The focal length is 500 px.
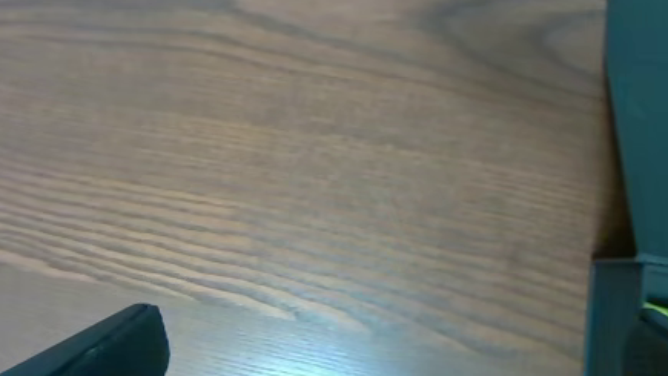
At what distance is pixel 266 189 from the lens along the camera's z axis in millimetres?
404

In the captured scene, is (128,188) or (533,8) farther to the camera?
(128,188)

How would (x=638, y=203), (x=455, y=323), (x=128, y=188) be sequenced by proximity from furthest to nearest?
1. (x=128, y=188)
2. (x=455, y=323)
3. (x=638, y=203)

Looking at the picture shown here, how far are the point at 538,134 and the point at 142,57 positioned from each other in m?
0.336

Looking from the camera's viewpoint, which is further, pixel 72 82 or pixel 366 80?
pixel 72 82

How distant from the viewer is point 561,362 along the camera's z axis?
350 mm

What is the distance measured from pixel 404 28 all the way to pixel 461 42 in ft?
0.159

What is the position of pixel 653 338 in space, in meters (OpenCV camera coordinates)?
(0.055, 0.026, 0.081)

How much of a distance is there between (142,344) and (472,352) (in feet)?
1.030

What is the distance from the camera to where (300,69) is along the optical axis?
414mm

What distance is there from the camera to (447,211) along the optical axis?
378 millimetres

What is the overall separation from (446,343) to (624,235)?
0.510 feet

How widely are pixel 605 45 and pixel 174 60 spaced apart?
0.358 m

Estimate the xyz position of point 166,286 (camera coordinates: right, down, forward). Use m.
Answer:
(-0.128, 0.075, 0.407)

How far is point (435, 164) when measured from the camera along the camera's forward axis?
384 mm

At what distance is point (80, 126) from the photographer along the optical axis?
0.439 meters

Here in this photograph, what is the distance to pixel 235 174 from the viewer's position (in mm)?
410

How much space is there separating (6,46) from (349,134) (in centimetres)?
31.5

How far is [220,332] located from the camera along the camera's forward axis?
39.5 centimetres

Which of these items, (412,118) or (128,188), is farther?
(128,188)

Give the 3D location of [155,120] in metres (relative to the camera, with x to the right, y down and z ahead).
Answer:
(-0.146, -0.057, 0.428)

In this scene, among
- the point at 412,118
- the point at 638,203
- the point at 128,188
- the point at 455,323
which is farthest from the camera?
the point at 128,188

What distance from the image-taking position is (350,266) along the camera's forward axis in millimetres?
385
